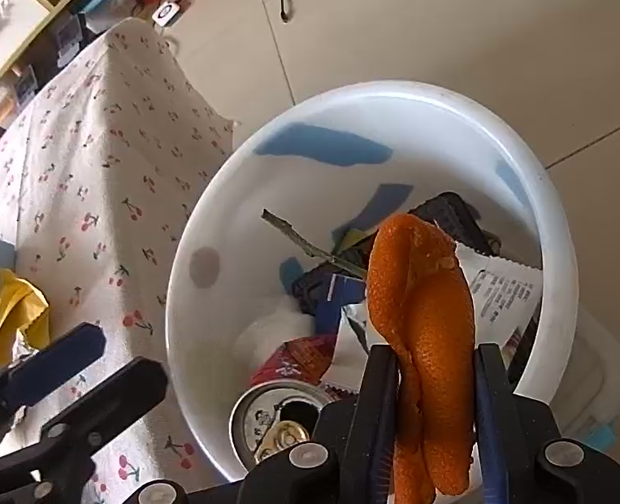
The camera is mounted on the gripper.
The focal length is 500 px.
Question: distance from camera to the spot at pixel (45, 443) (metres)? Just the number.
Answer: 0.138

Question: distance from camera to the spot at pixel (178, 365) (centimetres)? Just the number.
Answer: 22.8

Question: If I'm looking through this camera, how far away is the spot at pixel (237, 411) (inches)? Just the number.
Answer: 7.2

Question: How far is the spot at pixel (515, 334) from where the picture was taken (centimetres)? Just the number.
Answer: 20.6

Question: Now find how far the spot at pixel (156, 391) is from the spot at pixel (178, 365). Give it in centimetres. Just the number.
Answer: 5.4

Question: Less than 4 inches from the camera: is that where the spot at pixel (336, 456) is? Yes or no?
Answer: Yes.

